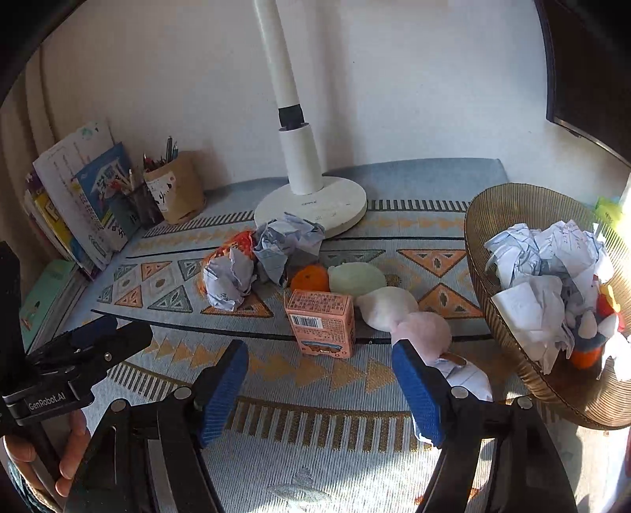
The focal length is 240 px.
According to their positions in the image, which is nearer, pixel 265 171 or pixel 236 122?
pixel 236 122

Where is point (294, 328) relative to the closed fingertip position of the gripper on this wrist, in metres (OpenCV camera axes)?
(-0.017, -0.003, 0.035)

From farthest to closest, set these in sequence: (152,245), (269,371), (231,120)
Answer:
1. (152,245)
2. (231,120)
3. (269,371)

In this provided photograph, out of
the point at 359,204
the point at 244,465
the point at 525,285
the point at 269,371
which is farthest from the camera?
the point at 359,204

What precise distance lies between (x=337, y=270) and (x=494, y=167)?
1.124ft

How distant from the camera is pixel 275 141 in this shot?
35.1cm

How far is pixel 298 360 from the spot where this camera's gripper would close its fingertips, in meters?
0.065

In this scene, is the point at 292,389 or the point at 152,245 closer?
the point at 292,389

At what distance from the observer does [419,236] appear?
25.8 centimetres

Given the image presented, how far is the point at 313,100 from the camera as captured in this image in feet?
0.957

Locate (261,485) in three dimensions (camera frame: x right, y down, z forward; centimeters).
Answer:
(-4.0, 14.2, 12.0)

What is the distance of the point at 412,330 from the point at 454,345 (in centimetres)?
5.5

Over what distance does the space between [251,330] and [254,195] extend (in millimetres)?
270

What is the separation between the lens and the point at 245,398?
0.169 m

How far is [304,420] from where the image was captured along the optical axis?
152mm

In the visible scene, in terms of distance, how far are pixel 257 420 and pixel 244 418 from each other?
0.011 m

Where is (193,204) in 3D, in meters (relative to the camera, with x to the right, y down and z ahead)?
(-0.227, -0.137, 0.385)

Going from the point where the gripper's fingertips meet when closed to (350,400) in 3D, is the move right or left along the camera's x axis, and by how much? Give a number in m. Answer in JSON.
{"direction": "right", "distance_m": 0.021}

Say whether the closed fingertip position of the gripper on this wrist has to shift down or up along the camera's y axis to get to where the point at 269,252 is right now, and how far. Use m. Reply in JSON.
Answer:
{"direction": "up", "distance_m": 0.060}

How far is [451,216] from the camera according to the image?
27.4 cm

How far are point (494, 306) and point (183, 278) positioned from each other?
327mm

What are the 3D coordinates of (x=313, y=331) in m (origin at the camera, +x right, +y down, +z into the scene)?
(-0.003, 0.034, 0.160)

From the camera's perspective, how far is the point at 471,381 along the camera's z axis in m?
0.116

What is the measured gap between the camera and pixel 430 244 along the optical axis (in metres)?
0.248

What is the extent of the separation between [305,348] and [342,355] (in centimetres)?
2.8

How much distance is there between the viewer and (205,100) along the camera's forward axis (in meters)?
0.296
